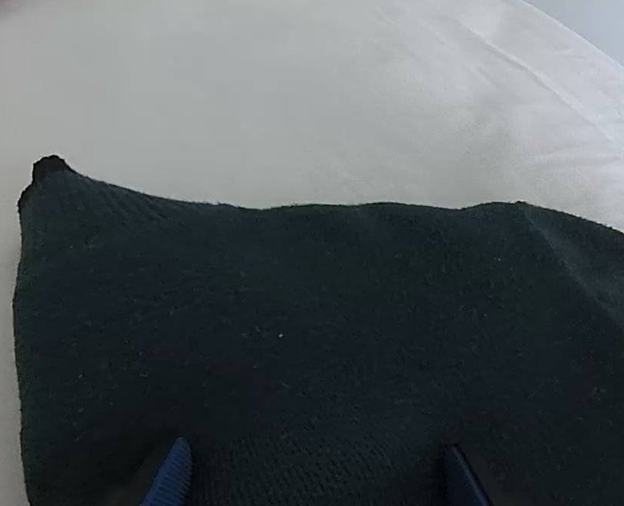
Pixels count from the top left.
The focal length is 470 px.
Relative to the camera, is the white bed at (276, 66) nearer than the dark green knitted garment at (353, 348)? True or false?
false
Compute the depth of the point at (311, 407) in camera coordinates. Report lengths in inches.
It's roughly 4.6 in from the lens.
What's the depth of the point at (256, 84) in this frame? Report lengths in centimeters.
Close to 29.0 cm.
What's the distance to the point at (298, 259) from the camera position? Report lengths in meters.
The point at (298, 259) sits about 0.147 m away.
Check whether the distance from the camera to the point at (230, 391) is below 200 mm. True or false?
true
